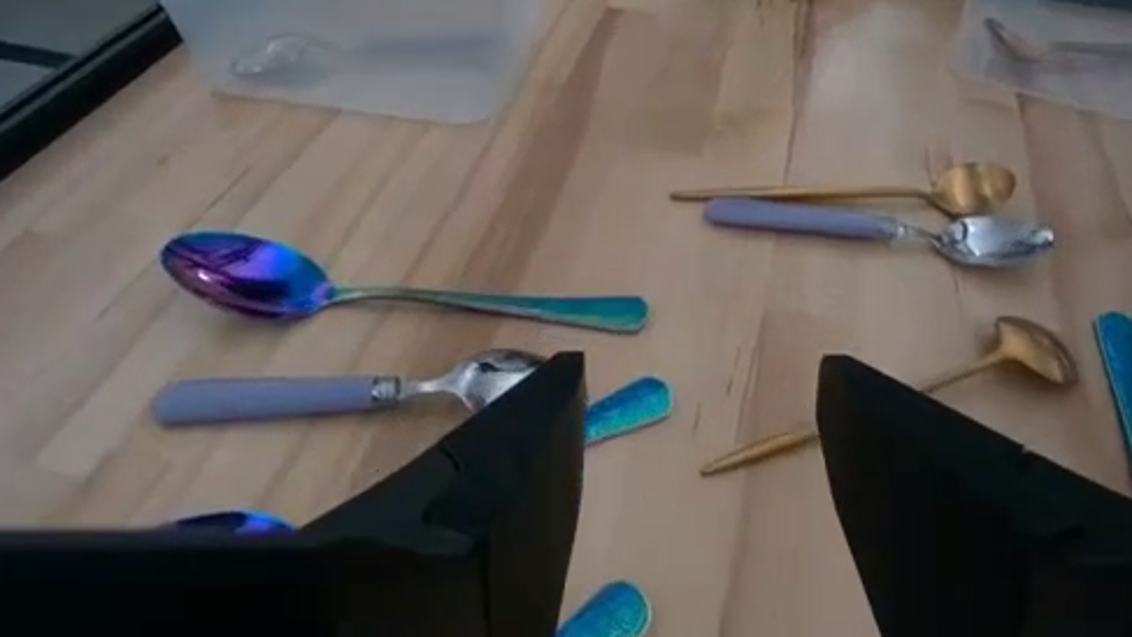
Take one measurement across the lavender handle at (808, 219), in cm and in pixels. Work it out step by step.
Real span ≈ 9.2 cm
Endpoints: (705, 209), (887, 227)
Apparent span = sqrt((887 - 705)^2 + (227 - 209)^2) = 183 px
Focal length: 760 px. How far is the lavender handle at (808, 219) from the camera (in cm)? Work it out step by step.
Depth = focal length * real span / apparent span = 760 * 9.2 / 183 = 38.2 cm
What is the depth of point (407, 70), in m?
0.411
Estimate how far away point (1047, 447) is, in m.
0.297
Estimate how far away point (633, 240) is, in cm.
36.8
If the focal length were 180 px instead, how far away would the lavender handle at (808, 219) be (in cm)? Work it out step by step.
Depth = focal length * real span / apparent span = 180 * 9.2 / 183 = 9.0 cm
